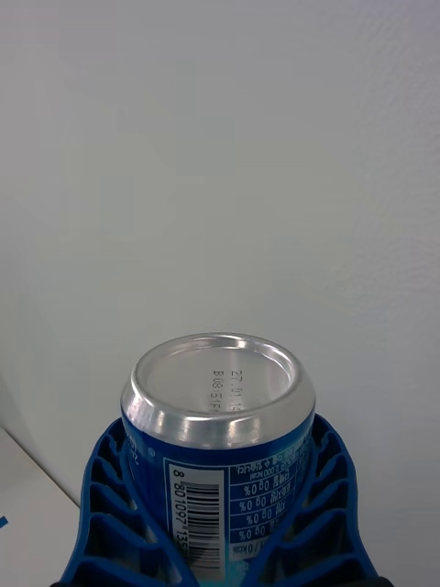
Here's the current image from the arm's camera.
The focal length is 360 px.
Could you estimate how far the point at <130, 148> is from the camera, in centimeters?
26.6cm

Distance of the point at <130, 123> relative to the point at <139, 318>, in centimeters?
15.1cm

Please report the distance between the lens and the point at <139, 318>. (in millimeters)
306mm

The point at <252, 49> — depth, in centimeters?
19.2cm

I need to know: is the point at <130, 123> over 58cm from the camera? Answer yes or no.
no

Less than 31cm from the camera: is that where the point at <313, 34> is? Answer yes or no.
yes

